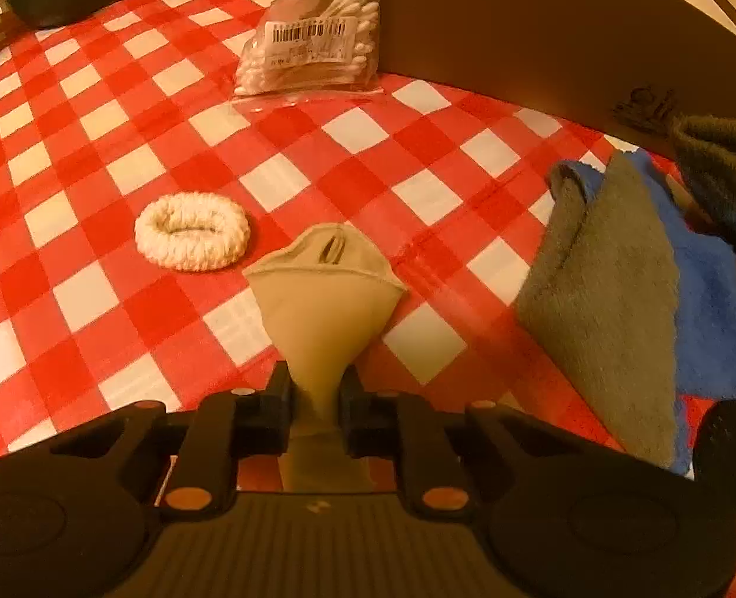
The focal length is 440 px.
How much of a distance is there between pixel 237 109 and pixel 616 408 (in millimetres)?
246

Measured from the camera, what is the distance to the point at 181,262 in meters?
0.17

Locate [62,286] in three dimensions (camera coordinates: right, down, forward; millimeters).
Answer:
(-140, -4, 167)

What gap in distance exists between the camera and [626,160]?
0.22 meters

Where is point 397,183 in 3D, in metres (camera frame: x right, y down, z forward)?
(0.015, -0.057, 0.214)

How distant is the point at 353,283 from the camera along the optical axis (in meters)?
0.15

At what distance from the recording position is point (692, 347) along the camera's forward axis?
0.18 m

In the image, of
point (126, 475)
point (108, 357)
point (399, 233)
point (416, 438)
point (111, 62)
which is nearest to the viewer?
point (126, 475)

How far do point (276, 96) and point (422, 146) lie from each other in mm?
88

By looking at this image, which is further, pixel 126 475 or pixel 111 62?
pixel 111 62

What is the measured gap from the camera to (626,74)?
0.21 meters

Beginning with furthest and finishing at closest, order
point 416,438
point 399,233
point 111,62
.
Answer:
point 111,62 > point 399,233 > point 416,438

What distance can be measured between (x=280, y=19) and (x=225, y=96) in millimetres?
64

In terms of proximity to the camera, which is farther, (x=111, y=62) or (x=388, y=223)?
(x=111, y=62)

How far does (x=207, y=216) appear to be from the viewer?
17.9 centimetres

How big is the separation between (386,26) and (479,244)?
136 mm

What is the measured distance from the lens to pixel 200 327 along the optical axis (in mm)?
172

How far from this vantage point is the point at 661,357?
16.9 cm

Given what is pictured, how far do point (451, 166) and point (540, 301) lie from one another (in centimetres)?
9.2

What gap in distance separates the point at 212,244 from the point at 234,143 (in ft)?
0.23

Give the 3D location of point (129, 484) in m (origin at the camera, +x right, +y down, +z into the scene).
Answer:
(-0.041, 0.034, 0.064)

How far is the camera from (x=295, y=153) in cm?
21.5

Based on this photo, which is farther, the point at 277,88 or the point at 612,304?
the point at 277,88
